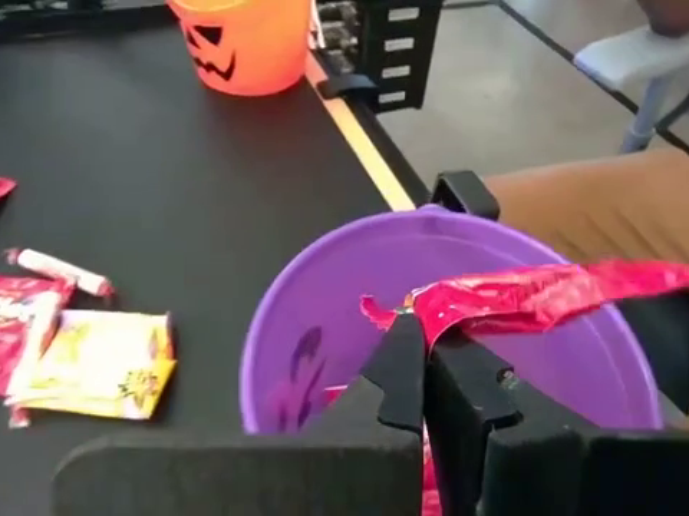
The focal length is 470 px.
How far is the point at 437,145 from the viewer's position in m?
1.730

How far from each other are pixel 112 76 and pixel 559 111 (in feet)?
6.213

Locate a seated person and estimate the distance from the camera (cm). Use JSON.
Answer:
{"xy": [658, 215], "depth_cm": 60.9}

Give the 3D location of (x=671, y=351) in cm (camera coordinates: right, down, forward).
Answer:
(42.6, 12.3, 57.4)

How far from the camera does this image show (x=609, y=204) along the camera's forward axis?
24.62 inches

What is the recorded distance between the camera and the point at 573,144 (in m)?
1.775

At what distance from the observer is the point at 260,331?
16.9cm

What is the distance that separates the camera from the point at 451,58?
7.074ft

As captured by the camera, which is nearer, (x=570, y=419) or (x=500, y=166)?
(x=570, y=419)

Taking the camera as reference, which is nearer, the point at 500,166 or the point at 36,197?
the point at 36,197

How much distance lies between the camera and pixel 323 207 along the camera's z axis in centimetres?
36.8

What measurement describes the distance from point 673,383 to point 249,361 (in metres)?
0.619

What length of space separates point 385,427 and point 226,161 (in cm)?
36.9

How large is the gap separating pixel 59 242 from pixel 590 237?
61.3 cm

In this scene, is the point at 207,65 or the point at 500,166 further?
the point at 500,166

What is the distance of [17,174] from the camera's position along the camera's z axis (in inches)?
14.88

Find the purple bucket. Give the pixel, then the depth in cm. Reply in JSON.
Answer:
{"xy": [283, 323], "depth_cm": 18.6}

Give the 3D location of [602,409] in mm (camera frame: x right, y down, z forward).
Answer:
(100, 59, 173)

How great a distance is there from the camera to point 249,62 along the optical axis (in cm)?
43.0
